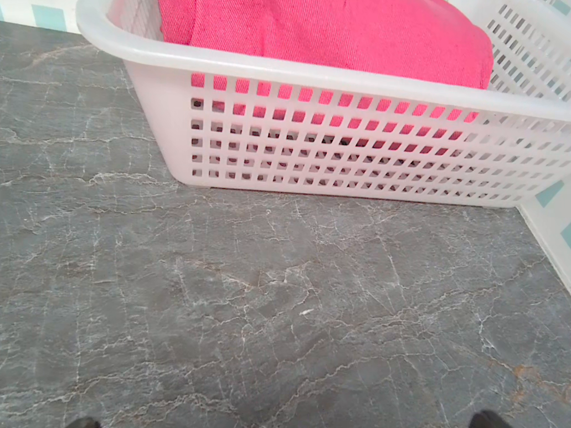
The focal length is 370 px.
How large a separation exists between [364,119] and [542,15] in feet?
0.82

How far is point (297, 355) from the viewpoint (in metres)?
0.20

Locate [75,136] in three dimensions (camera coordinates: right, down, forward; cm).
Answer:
(-16.0, -5.4, 28.6)

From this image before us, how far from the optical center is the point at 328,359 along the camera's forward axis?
0.657ft

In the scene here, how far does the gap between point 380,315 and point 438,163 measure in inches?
4.13

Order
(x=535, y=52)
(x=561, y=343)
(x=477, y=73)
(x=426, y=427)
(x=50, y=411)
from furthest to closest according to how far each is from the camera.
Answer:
(x=535, y=52) → (x=477, y=73) → (x=561, y=343) → (x=426, y=427) → (x=50, y=411)

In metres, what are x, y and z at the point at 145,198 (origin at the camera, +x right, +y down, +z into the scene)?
(-0.096, -0.009, 0.256)

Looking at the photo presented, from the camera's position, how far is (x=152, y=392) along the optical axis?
172 mm

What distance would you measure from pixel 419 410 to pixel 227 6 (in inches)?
10.71

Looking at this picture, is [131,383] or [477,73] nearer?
[131,383]

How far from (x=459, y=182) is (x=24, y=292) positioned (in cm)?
28.8

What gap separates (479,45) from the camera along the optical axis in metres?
0.29

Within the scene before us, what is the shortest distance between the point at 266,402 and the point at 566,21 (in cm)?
37.5

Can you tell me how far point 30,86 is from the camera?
1.053ft

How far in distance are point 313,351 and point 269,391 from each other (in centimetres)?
3.3

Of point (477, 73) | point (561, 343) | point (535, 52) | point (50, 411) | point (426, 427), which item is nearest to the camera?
point (50, 411)

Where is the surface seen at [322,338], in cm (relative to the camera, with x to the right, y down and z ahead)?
(2.1, 6.6, 20.9)

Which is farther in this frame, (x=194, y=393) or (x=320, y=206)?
(x=320, y=206)

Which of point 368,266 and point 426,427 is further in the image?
point 368,266

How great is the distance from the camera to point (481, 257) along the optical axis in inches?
11.04

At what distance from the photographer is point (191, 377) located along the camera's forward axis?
0.589ft

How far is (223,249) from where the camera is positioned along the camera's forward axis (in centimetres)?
23.9

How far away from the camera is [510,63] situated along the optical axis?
372 mm
